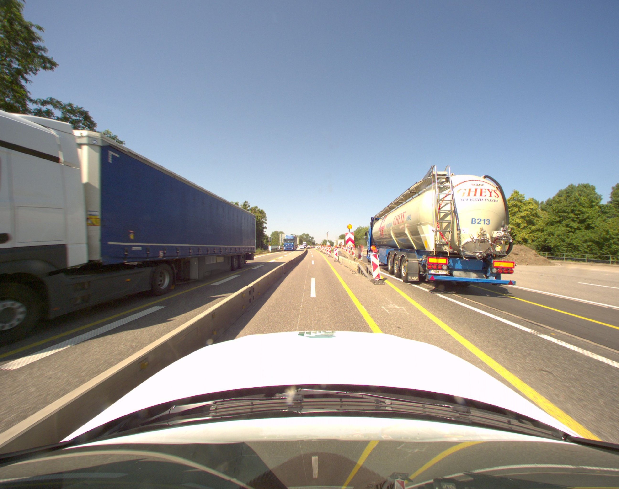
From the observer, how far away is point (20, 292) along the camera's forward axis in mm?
3731

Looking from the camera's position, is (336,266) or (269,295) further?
(336,266)

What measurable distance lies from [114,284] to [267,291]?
3.99m

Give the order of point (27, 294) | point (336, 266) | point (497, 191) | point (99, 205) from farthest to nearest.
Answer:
point (336, 266) → point (497, 191) → point (99, 205) → point (27, 294)

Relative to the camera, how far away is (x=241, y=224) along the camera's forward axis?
49.8 ft

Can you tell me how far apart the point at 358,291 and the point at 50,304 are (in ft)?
23.5

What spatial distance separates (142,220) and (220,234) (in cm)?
538

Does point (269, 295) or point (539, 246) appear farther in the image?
point (539, 246)

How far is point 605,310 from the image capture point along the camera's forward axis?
6.02m

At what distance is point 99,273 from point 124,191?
2.11 meters

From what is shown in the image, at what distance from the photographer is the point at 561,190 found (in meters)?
74.5

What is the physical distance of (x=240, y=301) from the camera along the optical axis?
5.09 meters

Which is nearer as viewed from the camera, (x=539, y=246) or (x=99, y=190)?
(x=99, y=190)

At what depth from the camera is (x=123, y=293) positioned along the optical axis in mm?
5866

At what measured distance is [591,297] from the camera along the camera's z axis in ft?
25.3

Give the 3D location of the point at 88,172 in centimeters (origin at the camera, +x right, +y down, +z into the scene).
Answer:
(-478, -148, 490)

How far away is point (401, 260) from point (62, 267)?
984 centimetres

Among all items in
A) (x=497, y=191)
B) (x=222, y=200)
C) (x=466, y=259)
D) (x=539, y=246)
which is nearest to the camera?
(x=497, y=191)

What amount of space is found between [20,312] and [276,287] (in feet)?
19.3

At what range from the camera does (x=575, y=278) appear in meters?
11.7

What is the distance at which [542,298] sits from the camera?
23.7 feet

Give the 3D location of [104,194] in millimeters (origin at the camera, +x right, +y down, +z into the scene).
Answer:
(-4761, -1098, 5267)

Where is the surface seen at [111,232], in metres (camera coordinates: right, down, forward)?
(-4.74, -0.24, 5.42)
